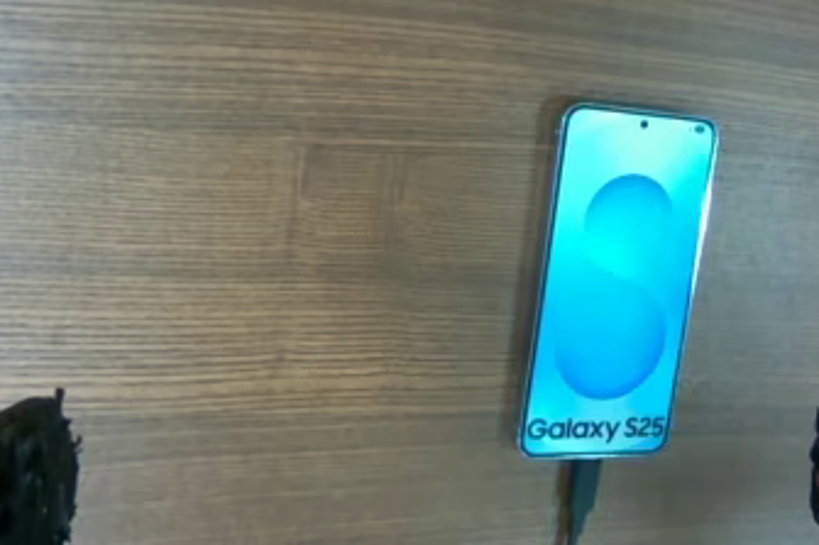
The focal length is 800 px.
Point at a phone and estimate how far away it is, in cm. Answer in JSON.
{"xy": [634, 155], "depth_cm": 31.8}
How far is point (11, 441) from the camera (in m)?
0.083
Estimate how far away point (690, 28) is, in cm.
32.9
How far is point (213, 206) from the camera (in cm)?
28.1
